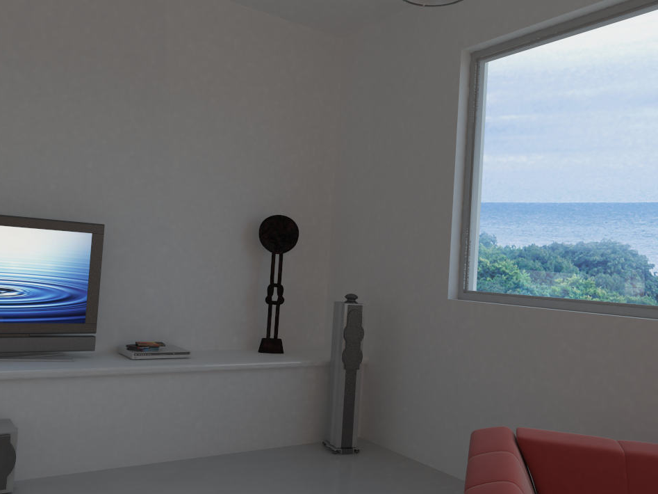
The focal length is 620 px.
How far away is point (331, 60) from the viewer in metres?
5.64

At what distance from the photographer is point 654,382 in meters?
3.17

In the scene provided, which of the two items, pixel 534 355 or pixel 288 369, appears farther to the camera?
pixel 288 369

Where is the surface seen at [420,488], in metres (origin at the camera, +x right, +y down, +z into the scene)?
(0.58, 1.54, 3.94)

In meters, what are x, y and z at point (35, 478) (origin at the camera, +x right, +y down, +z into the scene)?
(-1.76, 1.38, 3.67)

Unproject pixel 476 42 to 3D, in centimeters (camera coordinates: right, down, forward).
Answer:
(104, -144, 435)

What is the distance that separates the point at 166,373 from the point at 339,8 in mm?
3182

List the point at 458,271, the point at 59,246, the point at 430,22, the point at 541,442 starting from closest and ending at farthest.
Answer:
1. the point at 541,442
2. the point at 59,246
3. the point at 458,271
4. the point at 430,22

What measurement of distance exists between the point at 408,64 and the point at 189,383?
9.71 feet

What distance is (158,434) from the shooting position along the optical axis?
13.5ft

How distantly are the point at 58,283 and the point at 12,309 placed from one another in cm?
31

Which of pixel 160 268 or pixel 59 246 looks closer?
pixel 59 246

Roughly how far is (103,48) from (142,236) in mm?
1399

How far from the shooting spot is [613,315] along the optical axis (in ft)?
11.2

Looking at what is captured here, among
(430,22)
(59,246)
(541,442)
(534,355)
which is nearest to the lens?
(541,442)

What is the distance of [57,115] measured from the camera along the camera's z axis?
14.1 ft

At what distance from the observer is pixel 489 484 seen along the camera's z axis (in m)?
2.02

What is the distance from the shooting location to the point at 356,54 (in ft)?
18.1

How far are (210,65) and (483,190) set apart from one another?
7.82 ft

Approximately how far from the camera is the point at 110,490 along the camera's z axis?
3567 mm

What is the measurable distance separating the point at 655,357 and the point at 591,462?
1.09m

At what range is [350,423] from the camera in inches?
181

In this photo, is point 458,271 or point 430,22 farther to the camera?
point 430,22
